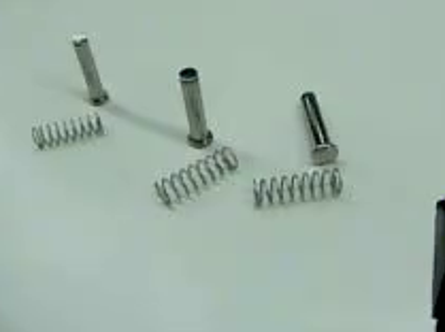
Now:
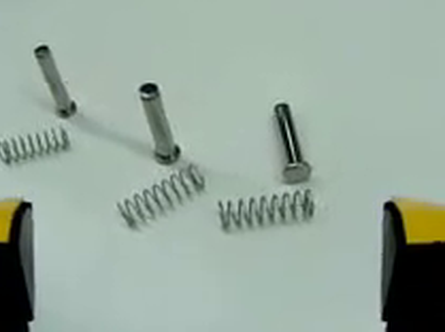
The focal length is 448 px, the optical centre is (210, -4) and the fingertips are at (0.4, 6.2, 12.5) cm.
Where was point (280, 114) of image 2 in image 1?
[307, 102]
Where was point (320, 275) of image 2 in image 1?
[349, 250]
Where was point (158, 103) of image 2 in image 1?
[196, 87]
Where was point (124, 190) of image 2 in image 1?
[160, 171]
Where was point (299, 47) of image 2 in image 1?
[321, 43]
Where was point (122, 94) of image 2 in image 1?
[154, 84]
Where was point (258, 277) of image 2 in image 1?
[291, 251]
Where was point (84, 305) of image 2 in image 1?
[117, 283]
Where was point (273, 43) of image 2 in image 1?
[296, 39]
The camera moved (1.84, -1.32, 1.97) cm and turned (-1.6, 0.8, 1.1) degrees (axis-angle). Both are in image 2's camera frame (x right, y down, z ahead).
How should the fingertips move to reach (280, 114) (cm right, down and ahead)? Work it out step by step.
Same point in image 1: (307, 102)
Lens distortion: small
Corrected for the turn = (307, 102) rotated by (1.6, -0.8, -1.1) degrees = (302, 87)
Parallax in y = 87 − 114 = -27 px
Pixels from centre = 87 − (-4) = 91 px
Depth = (focal length × move down − pixels from centre × move ahead) / parallax = (448 × (-1.32) − 91 × 1.97) / (-27) = (-591.36 − 179.27) / (-27) = -770.63 / (-27) = 28.5 cm
Right of the camera ≈ 4.6 cm
Down from the camera ≈ 7.8 cm
Offset = (right, down, depth) − fingertips = (4.6, 7.8, 28.5) − (0.4, 6.2, 12.5) = (4.2, 1.6, 16.0) cm
If I closed now, would that point be between the fingertips? no
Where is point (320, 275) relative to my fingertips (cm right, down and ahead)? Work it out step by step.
Same point in image 1: (349, 250)
Lens distortion: too large to triangulate
Depth by eye ≈ 18.8 cm
Right of the camera ≈ 5.5 cm
Down from the camera ≈ 14.0 cm
Offset = (right, down, depth) − fingertips = (5.5, 14.0, 18.8) − (0.4, 6.2, 12.5) = (5.1, 7.8, 6.3) cm
If I closed now, would that point be between the fingertips? no
